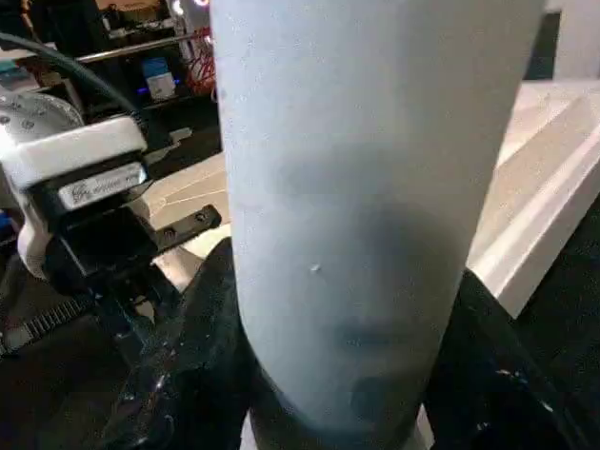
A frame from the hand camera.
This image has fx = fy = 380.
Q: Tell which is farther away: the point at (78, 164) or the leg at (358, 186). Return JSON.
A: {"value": "point at (78, 164)"}
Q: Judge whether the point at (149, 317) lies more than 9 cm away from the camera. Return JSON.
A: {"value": true}
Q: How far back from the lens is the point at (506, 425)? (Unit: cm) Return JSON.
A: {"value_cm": 6.0}
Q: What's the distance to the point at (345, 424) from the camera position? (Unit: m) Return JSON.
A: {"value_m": 0.070}
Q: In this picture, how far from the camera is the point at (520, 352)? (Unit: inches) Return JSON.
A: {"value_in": 2.4}
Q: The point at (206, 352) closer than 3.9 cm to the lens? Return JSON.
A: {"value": false}
